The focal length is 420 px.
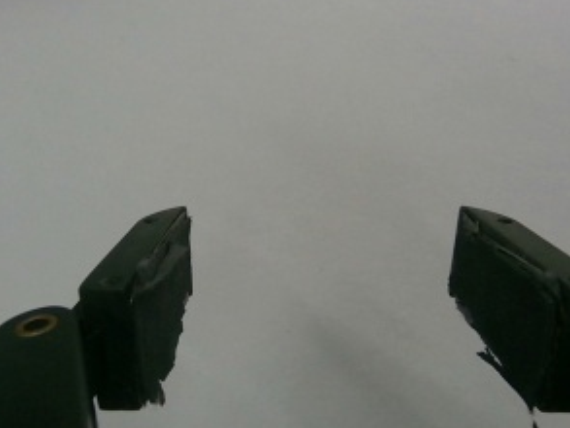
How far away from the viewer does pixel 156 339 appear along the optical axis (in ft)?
0.24

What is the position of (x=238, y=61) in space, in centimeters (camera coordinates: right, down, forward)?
(-2.6, -8.4, 23.3)

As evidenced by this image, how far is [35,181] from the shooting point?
194 mm

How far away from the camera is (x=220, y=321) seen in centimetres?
15.6

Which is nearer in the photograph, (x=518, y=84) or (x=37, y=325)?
(x=37, y=325)

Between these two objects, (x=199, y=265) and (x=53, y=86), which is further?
(x=53, y=86)

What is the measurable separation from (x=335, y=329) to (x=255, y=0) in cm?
21.1

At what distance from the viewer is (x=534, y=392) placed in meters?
0.07

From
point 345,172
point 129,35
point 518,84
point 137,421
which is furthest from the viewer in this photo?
point 129,35

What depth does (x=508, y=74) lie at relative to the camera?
8.62 inches

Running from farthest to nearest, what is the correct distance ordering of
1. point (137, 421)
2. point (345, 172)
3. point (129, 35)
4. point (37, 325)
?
point (129, 35), point (345, 172), point (137, 421), point (37, 325)

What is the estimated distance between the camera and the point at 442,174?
187 mm

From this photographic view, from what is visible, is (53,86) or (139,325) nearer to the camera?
(139,325)

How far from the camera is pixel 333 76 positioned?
0.22m

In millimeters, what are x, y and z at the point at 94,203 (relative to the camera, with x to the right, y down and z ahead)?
(-84, -5, 186)

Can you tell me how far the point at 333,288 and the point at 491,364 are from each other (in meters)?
0.06

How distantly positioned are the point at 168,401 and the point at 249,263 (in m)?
0.06

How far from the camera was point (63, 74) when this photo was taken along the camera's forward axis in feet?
0.76

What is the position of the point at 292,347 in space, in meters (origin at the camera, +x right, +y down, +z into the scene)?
(0.003, 0.047, 0.150)

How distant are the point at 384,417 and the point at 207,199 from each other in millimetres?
109

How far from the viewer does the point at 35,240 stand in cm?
17.8

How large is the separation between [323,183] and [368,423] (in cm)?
9.6

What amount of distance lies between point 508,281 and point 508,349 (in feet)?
0.04
